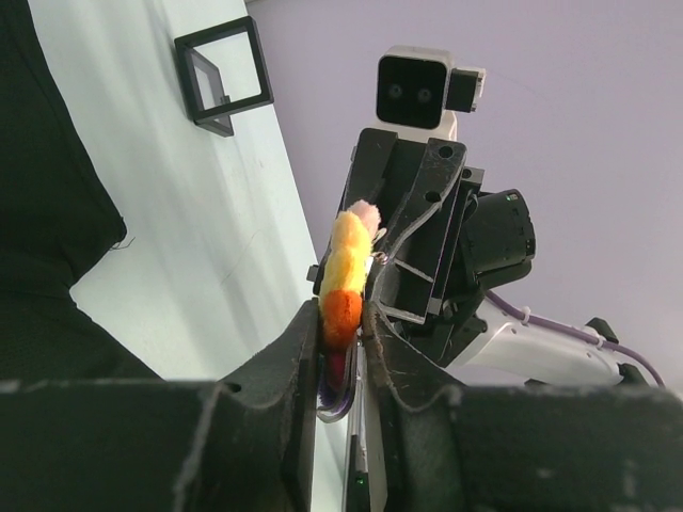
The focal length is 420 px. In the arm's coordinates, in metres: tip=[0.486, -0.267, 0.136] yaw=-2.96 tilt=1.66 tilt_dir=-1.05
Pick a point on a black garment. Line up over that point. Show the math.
Black garment: pixel (60, 219)
Where the gripper would land: (60, 371)
Offset right in the picture ≈ -0.047 m
Offset up in the picture ≈ 0.047 m
Picture right, in the arm's axes = (cos(yaw), sin(yaw)) = (cos(-2.96), sin(-2.96)) = (-0.984, -0.181)
Picture up, in the arm's axes = (-sin(yaw), cos(yaw)) = (0.181, -0.984)
Move = offset right × picture right + offset up × picture up = -0.047 × (-0.984, -0.181) + 0.047 × (0.181, -0.984) = (0.055, -0.038) m
Target = tip + move = (0.486, -0.267) + (0.055, -0.038) = (0.541, -0.305) m
Length of the move = √(0.055² + (-0.038)²) = 0.067 m
Already lined up (within 0.02 m)? 0.067 ≥ 0.02, so no
